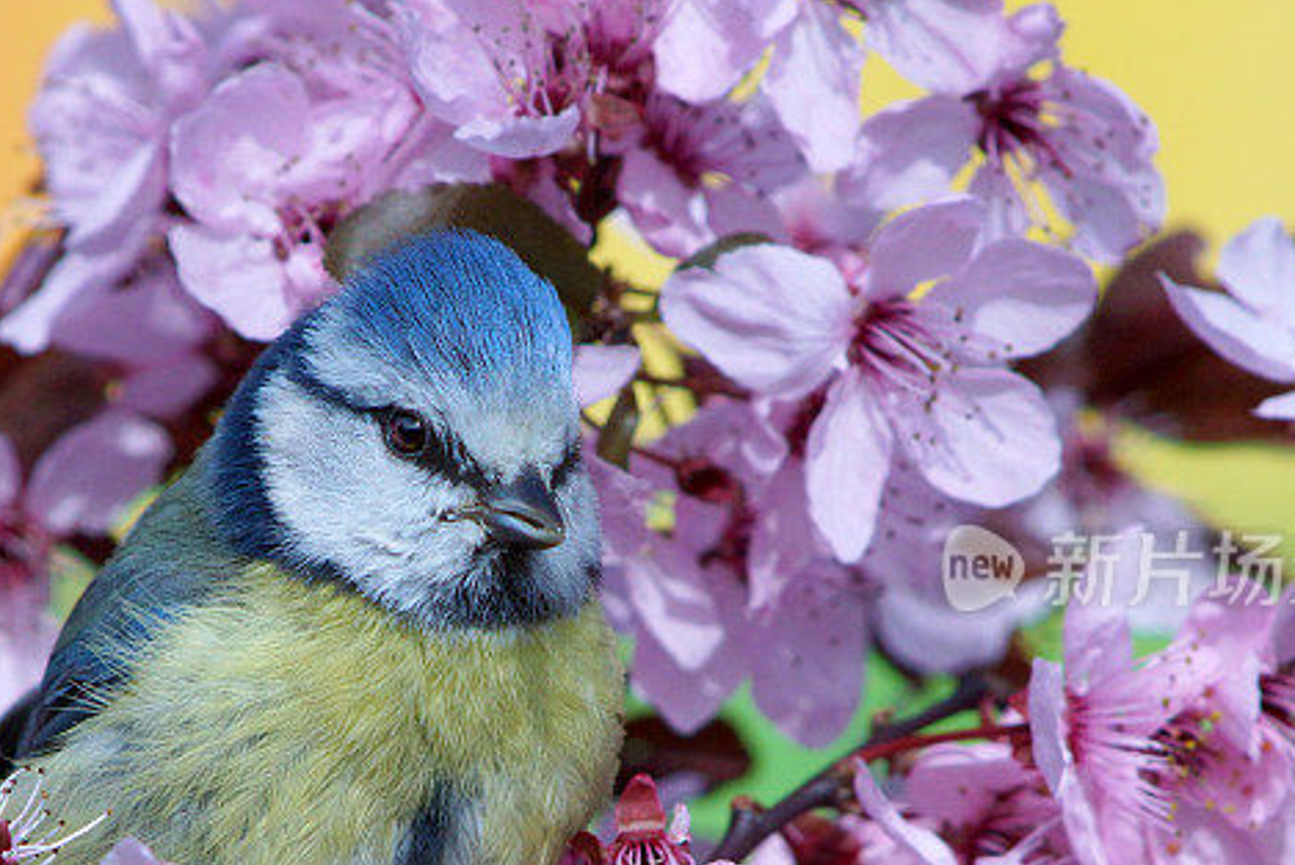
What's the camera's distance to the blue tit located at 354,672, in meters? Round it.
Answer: 0.23
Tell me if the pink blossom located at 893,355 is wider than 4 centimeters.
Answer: No
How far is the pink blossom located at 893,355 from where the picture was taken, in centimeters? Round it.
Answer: 23
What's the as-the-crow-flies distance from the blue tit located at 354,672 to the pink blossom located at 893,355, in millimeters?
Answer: 43
